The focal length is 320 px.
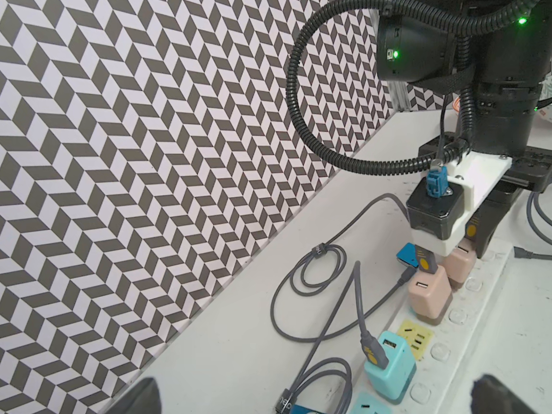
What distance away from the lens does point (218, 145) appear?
1.834 ft

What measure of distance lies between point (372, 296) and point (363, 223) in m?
0.143

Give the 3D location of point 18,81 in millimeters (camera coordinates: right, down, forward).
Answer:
(-296, -136, 398)

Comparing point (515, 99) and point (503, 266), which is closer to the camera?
point (515, 99)

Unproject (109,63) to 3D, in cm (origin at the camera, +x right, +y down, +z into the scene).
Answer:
(-22.0, -18.0, 44.9)

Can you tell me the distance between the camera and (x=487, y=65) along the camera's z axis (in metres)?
0.235

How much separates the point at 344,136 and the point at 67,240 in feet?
1.804

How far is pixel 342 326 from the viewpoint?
411 mm

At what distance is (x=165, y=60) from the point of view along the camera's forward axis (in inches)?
19.21

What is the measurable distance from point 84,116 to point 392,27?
1.297 feet

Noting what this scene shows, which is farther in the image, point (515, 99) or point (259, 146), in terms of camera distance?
point (259, 146)

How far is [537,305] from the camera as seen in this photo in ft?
1.039

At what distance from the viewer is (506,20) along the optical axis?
201 millimetres

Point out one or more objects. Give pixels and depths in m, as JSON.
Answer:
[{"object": "teal charger", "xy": [392, 368], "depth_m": 0.285}]

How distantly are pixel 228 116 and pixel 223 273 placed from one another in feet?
0.868

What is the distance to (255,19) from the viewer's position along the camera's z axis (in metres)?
0.557

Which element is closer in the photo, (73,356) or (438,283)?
(438,283)

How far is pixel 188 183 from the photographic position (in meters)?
0.539
